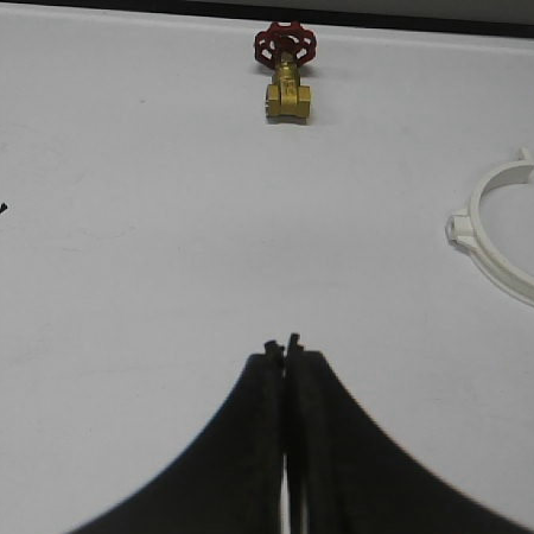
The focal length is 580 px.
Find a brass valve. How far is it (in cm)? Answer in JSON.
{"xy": [285, 48], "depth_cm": 47.6}
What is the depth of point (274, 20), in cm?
55.9
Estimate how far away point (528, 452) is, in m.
0.337
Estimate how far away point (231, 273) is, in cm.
38.3
